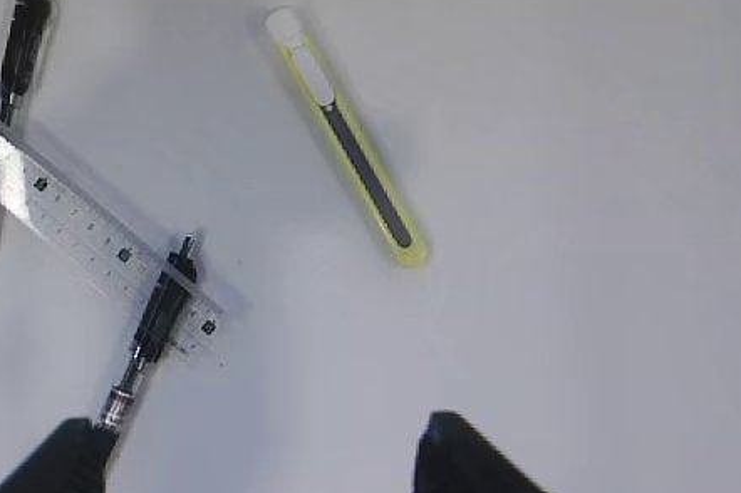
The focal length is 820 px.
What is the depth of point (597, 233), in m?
0.356
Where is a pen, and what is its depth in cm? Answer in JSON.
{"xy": [31, 5], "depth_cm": 37.5}
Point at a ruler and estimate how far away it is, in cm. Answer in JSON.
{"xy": [46, 198], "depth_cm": 37.0}
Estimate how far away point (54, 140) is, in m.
0.382
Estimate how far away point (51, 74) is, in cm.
38.3
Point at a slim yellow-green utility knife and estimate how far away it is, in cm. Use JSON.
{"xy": [354, 151], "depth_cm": 36.0}
